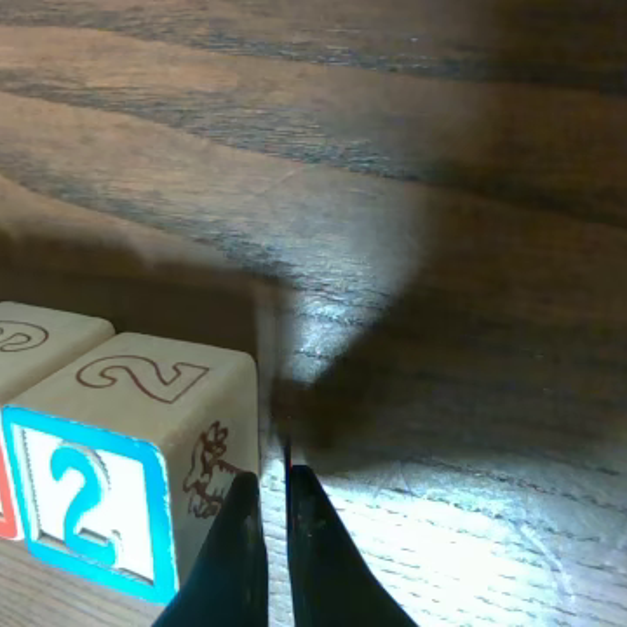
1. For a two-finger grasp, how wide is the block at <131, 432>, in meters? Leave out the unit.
0.035
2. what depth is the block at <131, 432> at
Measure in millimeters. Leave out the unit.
77
